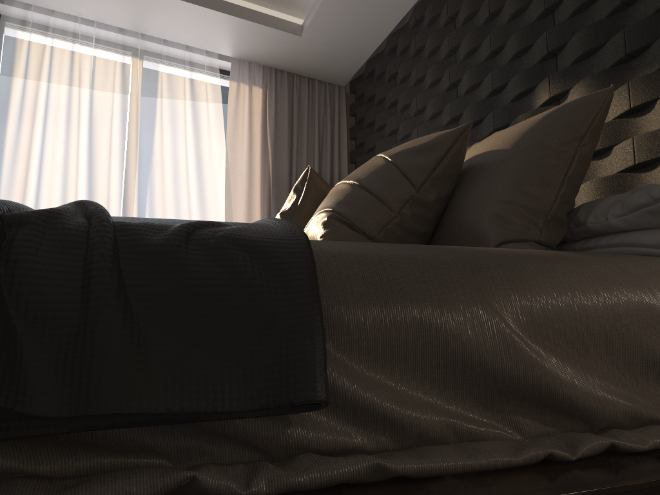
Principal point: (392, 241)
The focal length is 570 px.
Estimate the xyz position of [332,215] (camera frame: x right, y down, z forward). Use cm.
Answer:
(-16, -7, 151)

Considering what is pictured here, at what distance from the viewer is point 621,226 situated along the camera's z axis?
1.38m

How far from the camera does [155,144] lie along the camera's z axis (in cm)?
386

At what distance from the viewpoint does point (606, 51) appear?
2.09 meters

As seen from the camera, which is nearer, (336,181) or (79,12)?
(79,12)

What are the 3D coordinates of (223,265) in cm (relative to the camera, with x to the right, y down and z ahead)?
(-21, 3, 69)

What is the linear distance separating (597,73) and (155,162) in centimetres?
294

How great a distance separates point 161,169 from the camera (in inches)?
152

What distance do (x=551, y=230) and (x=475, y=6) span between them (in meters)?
1.89

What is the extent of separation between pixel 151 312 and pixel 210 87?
3.91 metres

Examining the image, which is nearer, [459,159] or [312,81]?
[459,159]

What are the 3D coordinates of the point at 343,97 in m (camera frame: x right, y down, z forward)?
(-0.41, -1.21, 4.76)

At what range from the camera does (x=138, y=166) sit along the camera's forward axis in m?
3.83

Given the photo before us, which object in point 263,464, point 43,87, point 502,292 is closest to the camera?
point 263,464

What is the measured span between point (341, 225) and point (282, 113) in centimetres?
314

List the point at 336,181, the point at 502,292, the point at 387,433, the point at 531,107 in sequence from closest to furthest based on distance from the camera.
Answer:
the point at 387,433, the point at 502,292, the point at 531,107, the point at 336,181

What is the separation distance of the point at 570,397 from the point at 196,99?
3856mm

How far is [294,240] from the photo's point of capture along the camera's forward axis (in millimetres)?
764

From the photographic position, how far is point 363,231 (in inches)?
59.4

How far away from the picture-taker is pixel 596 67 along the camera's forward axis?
216 centimetres

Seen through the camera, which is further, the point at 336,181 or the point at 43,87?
the point at 336,181

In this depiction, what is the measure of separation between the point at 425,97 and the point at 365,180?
1977mm

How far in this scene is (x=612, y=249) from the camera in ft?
4.55
